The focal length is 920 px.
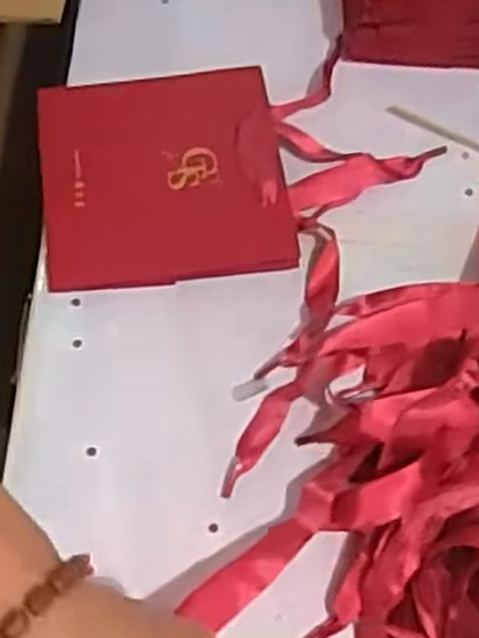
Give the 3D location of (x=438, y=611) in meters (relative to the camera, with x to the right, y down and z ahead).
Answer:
(0.090, 0.133, 0.424)

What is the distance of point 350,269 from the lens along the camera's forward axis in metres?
0.528

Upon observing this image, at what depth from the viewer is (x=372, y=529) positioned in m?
0.435

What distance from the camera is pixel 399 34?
1.947 ft

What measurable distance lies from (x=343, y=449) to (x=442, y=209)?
177mm

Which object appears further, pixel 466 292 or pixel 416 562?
pixel 466 292

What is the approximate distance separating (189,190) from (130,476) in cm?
17.1

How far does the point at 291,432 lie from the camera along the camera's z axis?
47.4 centimetres

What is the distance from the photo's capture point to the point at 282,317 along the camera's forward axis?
0.508 m

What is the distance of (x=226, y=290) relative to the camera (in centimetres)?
51.5

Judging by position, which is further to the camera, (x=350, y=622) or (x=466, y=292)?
(x=466, y=292)

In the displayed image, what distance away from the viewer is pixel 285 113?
567 millimetres

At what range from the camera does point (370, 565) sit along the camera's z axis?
42.9 centimetres

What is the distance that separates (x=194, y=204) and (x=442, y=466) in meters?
0.202

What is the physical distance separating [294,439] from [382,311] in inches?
3.46

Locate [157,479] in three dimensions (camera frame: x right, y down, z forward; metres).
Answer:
(-0.042, 0.082, 0.465)

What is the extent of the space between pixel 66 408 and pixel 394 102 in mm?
293

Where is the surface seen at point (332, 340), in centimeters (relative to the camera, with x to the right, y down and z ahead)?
(4.9, 1.2, 50.0)

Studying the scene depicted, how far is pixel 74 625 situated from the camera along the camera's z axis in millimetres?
295

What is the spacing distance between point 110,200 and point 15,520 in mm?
248
